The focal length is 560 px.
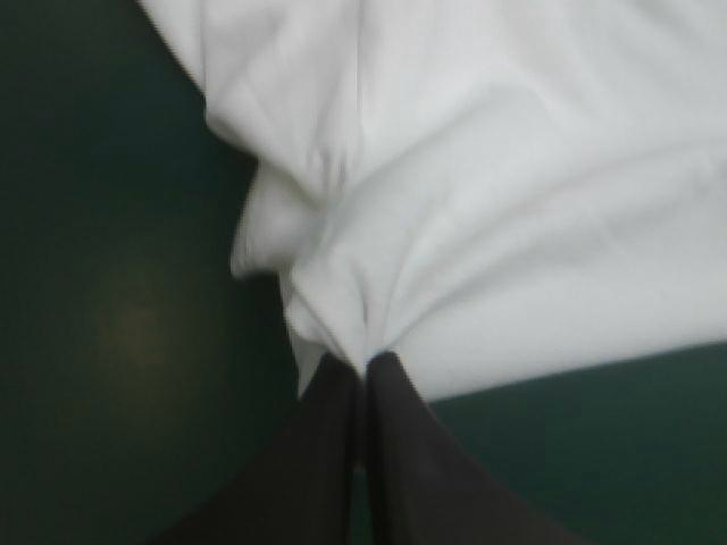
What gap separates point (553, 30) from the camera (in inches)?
8.47

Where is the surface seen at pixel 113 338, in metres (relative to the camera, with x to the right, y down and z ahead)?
(-0.102, 0.039, 0.235)

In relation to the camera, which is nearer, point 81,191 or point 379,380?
point 379,380

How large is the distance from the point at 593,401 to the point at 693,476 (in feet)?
0.16

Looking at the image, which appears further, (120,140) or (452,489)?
(120,140)

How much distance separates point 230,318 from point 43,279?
0.259ft

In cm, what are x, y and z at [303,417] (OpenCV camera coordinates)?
(-0.9, 2.7, 8.9)

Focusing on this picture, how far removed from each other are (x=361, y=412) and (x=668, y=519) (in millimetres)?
185

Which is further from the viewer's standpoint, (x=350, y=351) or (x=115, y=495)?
(x=115, y=495)

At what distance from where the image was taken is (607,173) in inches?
8.38

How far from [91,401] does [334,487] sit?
201 millimetres

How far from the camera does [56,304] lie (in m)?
0.23

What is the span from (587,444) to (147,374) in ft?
0.59

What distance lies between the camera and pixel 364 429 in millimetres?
110

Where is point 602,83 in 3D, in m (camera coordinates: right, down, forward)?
(0.094, -0.062, 0.218)

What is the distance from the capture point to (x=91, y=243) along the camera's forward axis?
9.20 inches

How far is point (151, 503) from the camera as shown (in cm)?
23.7

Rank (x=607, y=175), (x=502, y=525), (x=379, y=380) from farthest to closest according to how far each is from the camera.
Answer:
1. (x=607, y=175)
2. (x=379, y=380)
3. (x=502, y=525)

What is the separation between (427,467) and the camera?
7.5 centimetres

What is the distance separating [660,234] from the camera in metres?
0.22

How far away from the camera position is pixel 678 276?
0.707 feet

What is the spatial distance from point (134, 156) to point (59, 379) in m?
0.10

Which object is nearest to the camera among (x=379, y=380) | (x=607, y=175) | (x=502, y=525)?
(x=502, y=525)
